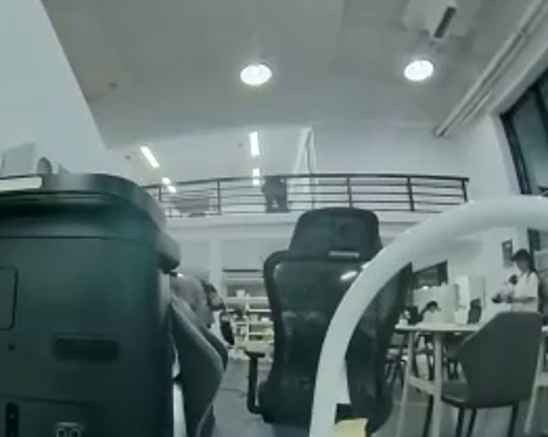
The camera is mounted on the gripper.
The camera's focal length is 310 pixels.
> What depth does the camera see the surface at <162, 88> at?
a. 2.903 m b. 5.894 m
b
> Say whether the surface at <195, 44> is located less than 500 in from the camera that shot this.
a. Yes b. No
a
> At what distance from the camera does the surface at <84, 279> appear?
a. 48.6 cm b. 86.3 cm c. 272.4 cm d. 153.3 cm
a
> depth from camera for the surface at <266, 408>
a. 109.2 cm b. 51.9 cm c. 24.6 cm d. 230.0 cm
a
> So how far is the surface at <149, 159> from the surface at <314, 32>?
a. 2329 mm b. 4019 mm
b
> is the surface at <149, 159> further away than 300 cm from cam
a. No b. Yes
b
